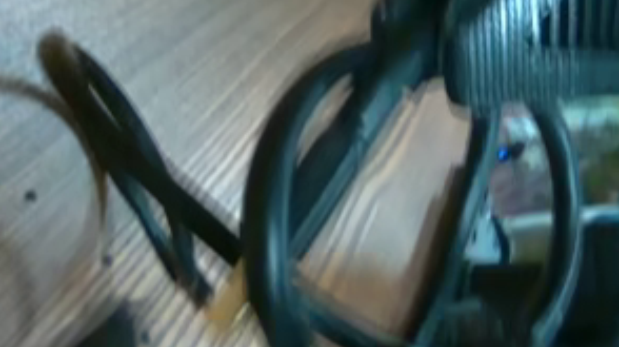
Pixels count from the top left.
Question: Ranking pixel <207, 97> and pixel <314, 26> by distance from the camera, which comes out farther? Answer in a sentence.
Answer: Between pixel <207, 97> and pixel <314, 26>, the greater distance from the camera belongs to pixel <314, 26>.

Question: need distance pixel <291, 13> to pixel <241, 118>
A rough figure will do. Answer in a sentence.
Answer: Going straight from pixel <291, 13> to pixel <241, 118> covers 95 millimetres.

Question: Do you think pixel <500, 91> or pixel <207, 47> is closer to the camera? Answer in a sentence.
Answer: Looking at pixel <500, 91> and pixel <207, 47>, the camera sits closer to pixel <500, 91>.

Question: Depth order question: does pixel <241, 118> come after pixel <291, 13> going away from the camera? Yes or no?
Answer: no

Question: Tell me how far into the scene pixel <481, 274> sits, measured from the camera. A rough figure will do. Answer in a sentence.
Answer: The range from the camera to pixel <481, 274> is 521 millimetres.

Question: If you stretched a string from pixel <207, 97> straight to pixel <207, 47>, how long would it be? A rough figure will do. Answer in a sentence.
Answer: The distance from pixel <207, 97> to pixel <207, 47> is 27 millimetres.

